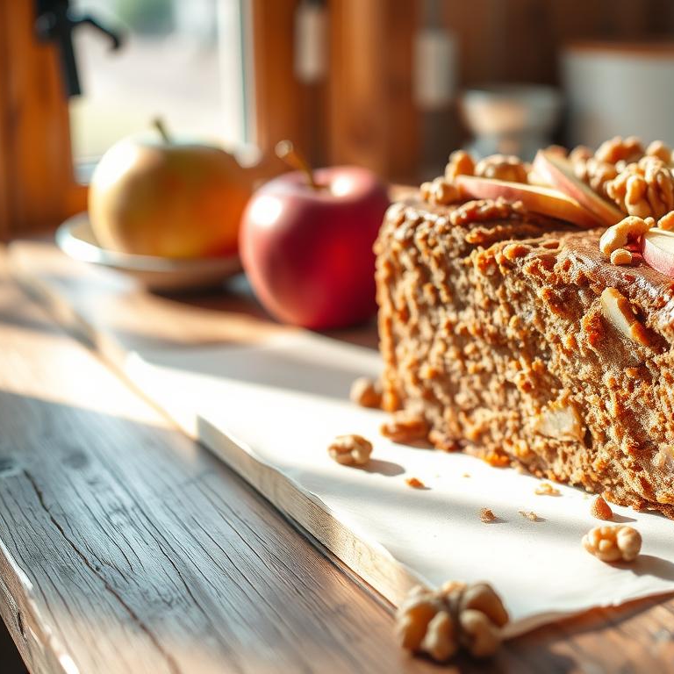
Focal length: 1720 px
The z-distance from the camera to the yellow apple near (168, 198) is 90.6 centimetres.
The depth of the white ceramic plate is 90.9 centimetres.
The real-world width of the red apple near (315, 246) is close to 8.1 centimetres.
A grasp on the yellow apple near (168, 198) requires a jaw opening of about 8.2 centimetres.
